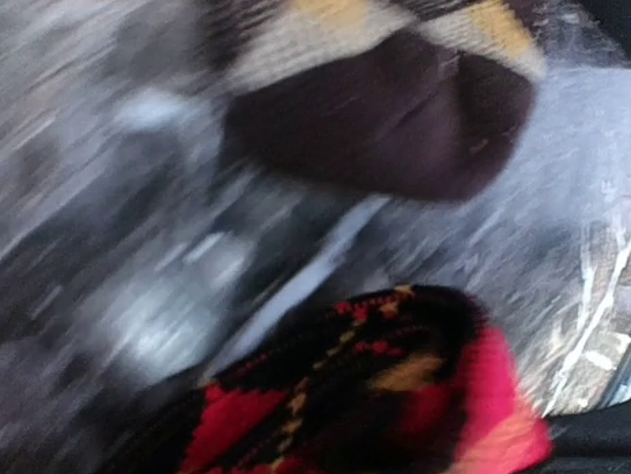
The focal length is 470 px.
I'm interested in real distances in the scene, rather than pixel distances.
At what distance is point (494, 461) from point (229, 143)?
7.3cm

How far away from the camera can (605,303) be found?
23.2 centimetres

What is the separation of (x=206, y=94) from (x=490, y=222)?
8.8 cm

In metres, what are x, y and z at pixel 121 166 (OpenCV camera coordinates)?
(-0.027, -0.010, 0.061)

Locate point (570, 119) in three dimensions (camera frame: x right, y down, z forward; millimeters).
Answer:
(94, -44, 152)

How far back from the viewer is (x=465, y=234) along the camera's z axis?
4.59 inches

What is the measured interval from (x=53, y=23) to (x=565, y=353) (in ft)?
0.751

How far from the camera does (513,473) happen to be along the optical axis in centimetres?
8.1

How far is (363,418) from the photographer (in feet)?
0.253

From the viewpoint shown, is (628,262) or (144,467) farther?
(628,262)

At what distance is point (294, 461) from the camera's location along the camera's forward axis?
0.072m

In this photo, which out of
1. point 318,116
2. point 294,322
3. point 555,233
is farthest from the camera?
point 555,233

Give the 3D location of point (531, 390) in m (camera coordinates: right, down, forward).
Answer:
(0.091, 0.064, 0.176)

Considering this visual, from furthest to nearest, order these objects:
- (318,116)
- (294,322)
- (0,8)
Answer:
1. (294,322)
2. (318,116)
3. (0,8)

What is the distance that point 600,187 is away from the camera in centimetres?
18.7

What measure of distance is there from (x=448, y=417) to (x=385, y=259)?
37 millimetres

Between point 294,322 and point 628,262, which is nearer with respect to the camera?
point 294,322

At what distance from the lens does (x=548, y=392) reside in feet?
0.637

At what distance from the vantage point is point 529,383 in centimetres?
17.3

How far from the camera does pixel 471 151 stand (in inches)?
3.27

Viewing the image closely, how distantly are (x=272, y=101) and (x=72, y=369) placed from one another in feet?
0.160

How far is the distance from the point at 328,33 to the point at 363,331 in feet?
0.166

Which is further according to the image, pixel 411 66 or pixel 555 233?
pixel 555 233
